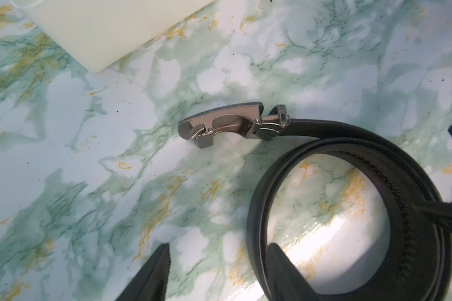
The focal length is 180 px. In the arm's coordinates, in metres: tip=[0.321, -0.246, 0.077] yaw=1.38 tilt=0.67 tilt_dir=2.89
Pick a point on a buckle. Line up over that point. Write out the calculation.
Buckle: pixel (239, 118)
Spot straight below the gripper: (210, 228)
Offset right in the image ≈ 0.023 m
Offset up in the image ≈ 0.084 m
Image right, in the arm's axes = (cos(yaw), sin(yaw)) = (cos(1.38), sin(1.38)) = (0.190, 0.982)
Image up, in the arm's axes = (-sin(yaw), cos(yaw)) = (-0.982, 0.190)
Move = offset right * image right + offset up * image up = 0.023 * (0.190, 0.982) + 0.084 * (-0.982, 0.190) = (-0.078, 0.039) m
New position = tip + move = (0.321, -0.246) + (-0.078, 0.039) = (0.243, -0.207) m
Length of the move = sqrt((-0.078)^2 + 0.039^2) = 0.087 m
Already lined up (within 0.02 m)? 0.087 >= 0.02, so no
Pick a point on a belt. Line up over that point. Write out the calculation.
Belt: pixel (402, 294)
Spot straight below the gripper: (210, 228)
Offset right in the image ≈ 0.146 m
Offset up in the image ≈ -0.043 m
Image right, in the arm's axes = (cos(yaw), sin(yaw)) = (cos(1.38), sin(1.38)) = (0.190, 0.982)
Image up, in the arm's axes = (-sin(yaw), cos(yaw)) = (-0.982, 0.190)
Move = offset right * image right + offset up * image up = 0.146 * (0.190, 0.982) + (-0.043) * (-0.982, 0.190) = (0.070, 0.135) m
New position = tip + move = (0.321, -0.246) + (0.070, 0.135) = (0.391, -0.111) m
Length of the move = sqrt(0.070^2 + 0.135^2) = 0.152 m
Already lined up (within 0.02 m)? 0.152 >= 0.02, so no
